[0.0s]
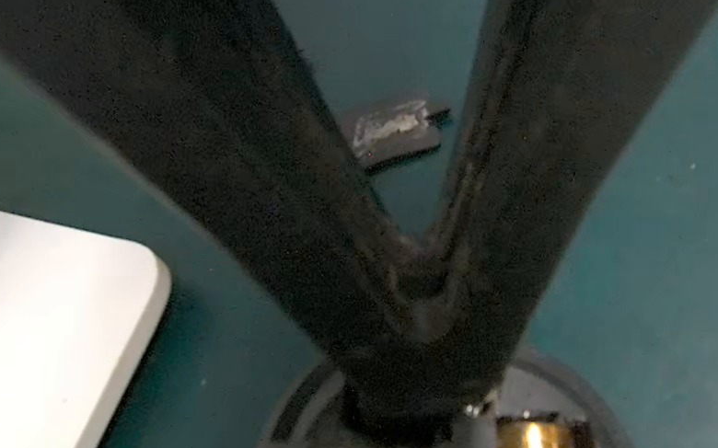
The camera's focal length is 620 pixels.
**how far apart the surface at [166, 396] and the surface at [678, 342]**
4.2 inches

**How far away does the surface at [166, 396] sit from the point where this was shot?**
5.4 inches

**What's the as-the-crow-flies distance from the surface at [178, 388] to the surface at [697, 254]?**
4.4 inches

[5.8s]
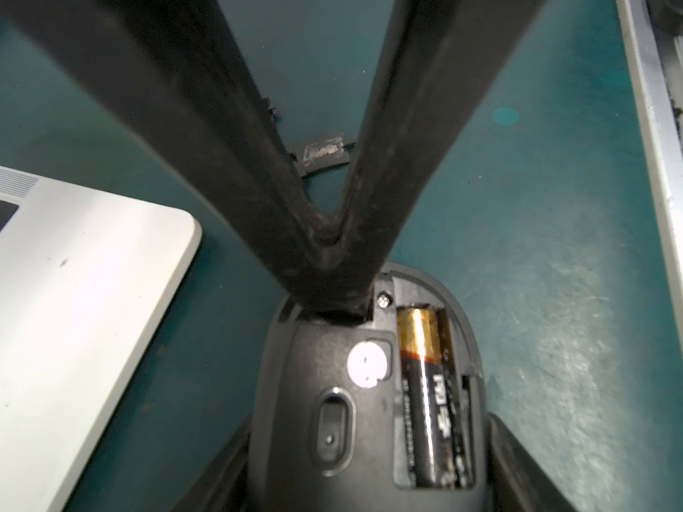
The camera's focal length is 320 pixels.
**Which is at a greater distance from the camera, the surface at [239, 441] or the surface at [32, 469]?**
the surface at [32, 469]

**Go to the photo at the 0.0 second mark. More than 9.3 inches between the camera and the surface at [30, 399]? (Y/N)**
N

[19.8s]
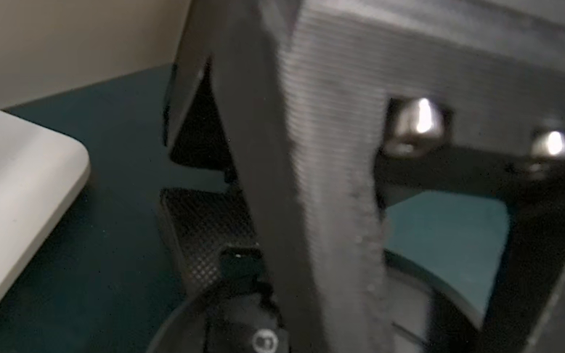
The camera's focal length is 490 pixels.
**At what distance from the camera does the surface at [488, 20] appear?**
2.5 inches

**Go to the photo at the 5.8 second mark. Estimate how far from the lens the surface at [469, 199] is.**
4.9 inches

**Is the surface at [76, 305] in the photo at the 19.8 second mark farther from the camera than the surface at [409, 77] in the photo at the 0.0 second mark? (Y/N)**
N

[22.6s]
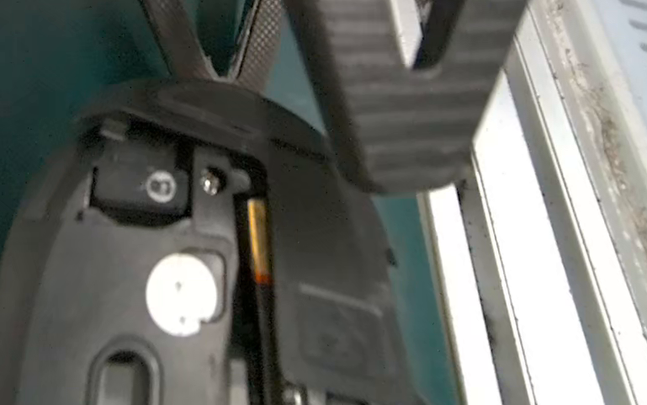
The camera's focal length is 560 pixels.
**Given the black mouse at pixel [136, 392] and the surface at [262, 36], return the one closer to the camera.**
the black mouse at pixel [136, 392]

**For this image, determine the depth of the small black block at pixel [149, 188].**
3.2 inches

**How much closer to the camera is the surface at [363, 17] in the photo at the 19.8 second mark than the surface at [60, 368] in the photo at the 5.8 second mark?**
2.6 inches

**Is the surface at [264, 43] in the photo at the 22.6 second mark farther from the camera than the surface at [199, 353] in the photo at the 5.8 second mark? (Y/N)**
Y

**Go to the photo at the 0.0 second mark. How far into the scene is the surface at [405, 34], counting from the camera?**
6.9 inches

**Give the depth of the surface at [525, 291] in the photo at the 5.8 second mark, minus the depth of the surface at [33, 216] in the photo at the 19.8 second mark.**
-1.7 inches

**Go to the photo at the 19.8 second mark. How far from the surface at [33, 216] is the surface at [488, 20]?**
5.3 inches

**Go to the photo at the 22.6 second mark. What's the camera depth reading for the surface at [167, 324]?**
2.9 inches

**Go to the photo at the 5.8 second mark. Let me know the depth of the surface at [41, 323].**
5.2 inches

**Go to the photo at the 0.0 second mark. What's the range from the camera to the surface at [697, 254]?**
4.5 inches

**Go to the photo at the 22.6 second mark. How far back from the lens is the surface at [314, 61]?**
2.7 inches

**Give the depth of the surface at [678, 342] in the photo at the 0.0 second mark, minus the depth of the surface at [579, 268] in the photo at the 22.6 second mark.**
-3.2 inches

